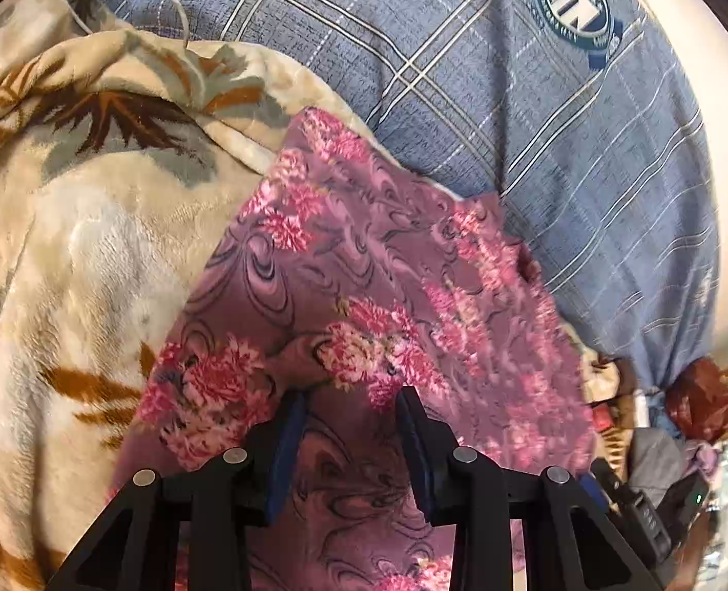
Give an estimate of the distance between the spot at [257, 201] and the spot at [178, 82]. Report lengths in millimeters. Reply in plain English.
The vector from the spot at [257, 201] to the spot at [178, 82] has a length of 95 millimeters.
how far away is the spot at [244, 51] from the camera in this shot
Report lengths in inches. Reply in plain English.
From where the picture was taken, the spot at [244, 51] is about 6.1 inches away.
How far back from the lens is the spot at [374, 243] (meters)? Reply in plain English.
Measured from the camera, the spot at [374, 243] is 0.166 meters away.
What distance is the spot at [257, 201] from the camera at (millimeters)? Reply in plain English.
Looking through the camera, the spot at [257, 201] is about 130 millimeters away.
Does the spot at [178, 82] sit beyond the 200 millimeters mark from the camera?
no
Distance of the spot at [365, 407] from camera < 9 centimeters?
no
